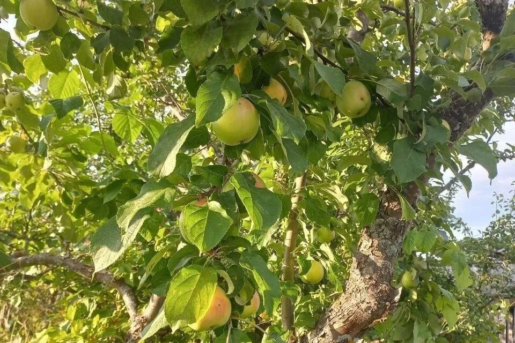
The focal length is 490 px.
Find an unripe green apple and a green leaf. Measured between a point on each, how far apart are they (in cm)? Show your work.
Unripe green apple: pixel (237, 124), depth: about 66.0 cm
Green leaf: pixel (262, 278), depth: about 64.1 cm
Offset in the image plane: about 20.7 cm
Depth offset = 66.0 - 64.1 = 1.9 cm
Distance = sqrt(offset in the image plane^2 + depth offset^2) = sqrt(20.7^2 + 1.9^2) = 20.8 cm
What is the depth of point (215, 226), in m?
0.607
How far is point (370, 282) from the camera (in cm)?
112.3
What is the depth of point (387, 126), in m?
0.926
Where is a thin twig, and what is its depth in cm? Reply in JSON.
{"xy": [83, 18], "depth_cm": 86.6}
